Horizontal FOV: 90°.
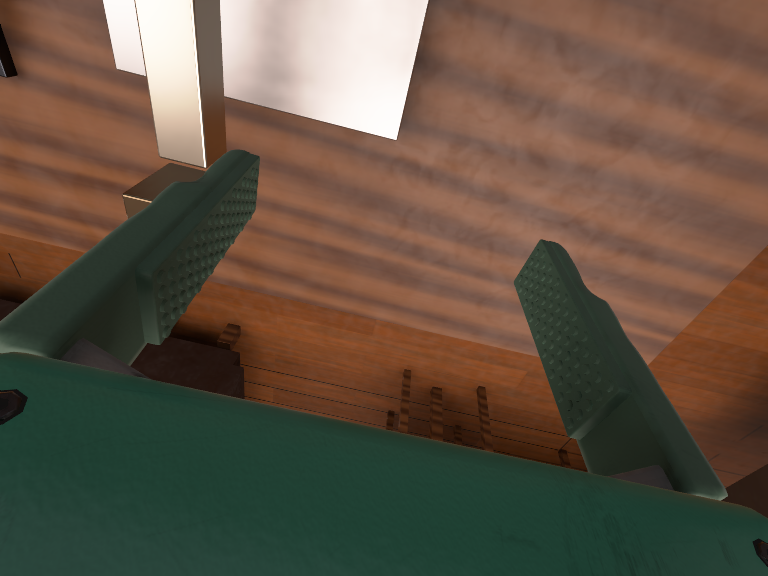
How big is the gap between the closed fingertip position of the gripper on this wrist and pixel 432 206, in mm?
321

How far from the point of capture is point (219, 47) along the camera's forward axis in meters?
0.245

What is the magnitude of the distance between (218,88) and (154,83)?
0.037 metres

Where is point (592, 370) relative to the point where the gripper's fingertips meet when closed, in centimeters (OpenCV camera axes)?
(4.9, 4.5, -4.4)

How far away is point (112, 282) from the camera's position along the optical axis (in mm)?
71

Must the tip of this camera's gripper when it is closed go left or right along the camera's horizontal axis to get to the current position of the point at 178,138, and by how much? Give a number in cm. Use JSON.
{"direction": "left", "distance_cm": 14.1}

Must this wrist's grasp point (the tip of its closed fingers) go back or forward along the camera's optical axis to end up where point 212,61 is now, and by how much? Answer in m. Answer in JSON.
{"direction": "forward", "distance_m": 0.096}

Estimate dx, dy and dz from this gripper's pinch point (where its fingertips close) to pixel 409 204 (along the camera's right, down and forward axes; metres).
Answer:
(0.025, -0.075, 0.310)

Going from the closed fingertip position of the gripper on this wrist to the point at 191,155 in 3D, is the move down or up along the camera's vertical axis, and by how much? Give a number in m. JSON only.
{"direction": "up", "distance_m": 0.066}

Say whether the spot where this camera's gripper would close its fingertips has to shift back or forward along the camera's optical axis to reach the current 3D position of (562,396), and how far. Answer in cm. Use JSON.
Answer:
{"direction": "back", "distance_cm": 3.6}

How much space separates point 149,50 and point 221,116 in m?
0.054

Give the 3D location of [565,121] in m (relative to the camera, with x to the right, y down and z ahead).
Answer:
(0.181, -0.166, 0.382)

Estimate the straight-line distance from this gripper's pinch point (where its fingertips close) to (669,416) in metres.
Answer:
0.098

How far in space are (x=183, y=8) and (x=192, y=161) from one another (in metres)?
0.088

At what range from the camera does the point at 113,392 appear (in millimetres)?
43

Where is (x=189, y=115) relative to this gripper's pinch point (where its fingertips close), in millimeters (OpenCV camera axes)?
(-129, -86, 100)

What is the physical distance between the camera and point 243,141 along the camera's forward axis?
0.429 m

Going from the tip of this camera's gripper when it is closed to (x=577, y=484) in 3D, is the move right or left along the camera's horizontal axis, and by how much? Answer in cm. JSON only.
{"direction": "right", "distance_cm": 2.0}

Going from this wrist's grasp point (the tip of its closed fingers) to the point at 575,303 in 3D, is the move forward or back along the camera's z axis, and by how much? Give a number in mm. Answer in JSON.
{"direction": "back", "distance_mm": 30}

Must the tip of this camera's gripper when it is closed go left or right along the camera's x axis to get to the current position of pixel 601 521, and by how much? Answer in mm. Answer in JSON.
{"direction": "right", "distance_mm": 22}
